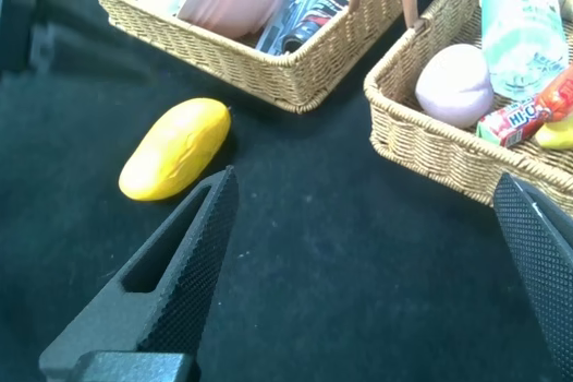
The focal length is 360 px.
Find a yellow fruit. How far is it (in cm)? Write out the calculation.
Location: (185, 136)
Endpoints: (138, 200), (213, 101)
Size in pixels = √((213 - 138)² + (200 - 101)²) = 124 px
Physical size ≈ 11.4 cm
Depth = focal length × physical size / size in pixels = 360 × 11.4 / 124 = 33.1 cm
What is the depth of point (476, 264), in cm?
25.9
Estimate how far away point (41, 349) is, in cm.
28.2
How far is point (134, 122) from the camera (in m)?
0.399
